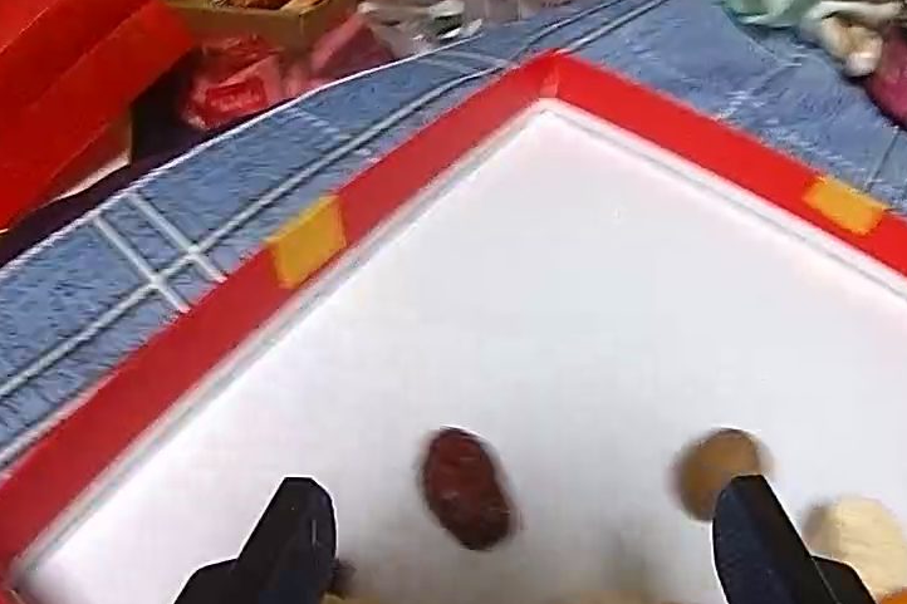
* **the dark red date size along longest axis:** 3.1 cm
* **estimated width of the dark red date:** 1.9 cm
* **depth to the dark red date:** 16.9 cm
